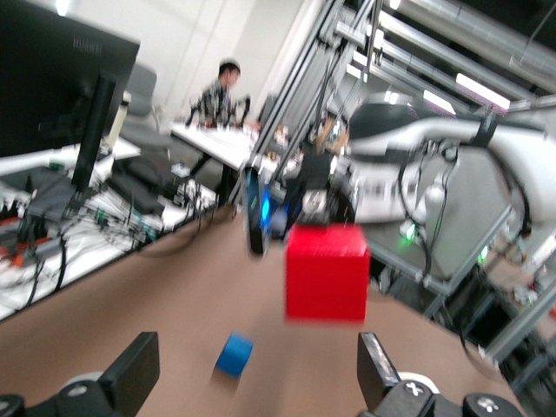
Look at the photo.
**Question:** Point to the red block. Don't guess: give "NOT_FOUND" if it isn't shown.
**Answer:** x=325, y=273

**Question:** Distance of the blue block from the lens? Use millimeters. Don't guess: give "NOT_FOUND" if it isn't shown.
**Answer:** I'd say 617 mm.

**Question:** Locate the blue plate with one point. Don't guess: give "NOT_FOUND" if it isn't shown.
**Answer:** NOT_FOUND

